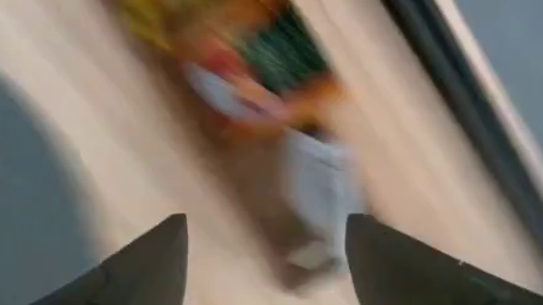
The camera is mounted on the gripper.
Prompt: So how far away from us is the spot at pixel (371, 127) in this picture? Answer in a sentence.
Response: It's 0.28 meters away.

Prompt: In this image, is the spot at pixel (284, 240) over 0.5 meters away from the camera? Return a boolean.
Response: False

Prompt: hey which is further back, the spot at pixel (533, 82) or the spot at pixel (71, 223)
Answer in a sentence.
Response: The spot at pixel (533, 82) is the farther one.

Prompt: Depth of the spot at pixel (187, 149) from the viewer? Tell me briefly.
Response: Somewhere near 0.25 meters.

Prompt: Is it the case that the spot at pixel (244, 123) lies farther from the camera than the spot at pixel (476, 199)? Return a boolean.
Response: False

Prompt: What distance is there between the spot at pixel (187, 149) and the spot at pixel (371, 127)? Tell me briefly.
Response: 0.13 meters

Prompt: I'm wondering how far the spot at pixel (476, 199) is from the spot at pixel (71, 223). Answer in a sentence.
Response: I get 0.29 meters.

